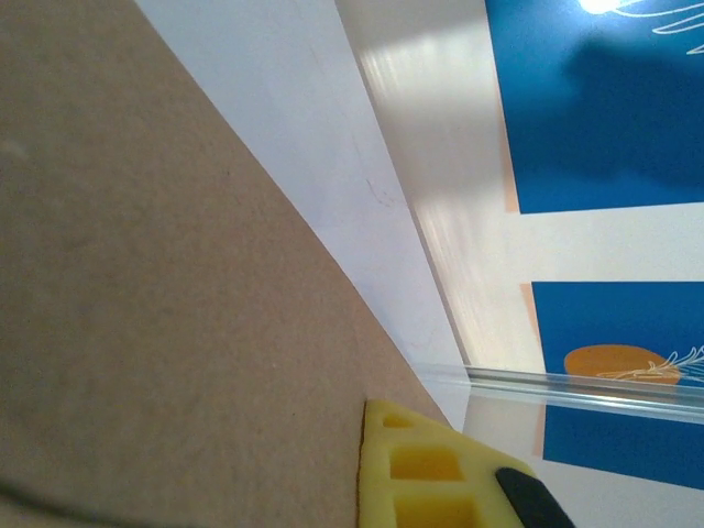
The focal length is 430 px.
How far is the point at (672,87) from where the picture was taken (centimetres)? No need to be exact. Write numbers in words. thirty-seven centimetres
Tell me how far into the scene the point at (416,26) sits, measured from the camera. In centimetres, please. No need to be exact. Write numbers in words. forty centimetres
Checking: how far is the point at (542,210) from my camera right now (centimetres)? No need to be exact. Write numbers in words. fifty-one centimetres
